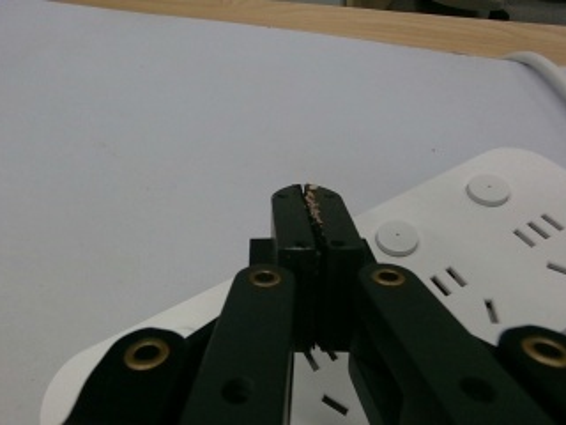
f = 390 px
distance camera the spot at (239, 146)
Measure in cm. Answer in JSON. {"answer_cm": 24.6}
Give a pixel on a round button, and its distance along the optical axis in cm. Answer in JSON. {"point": [397, 239], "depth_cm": 14.3}
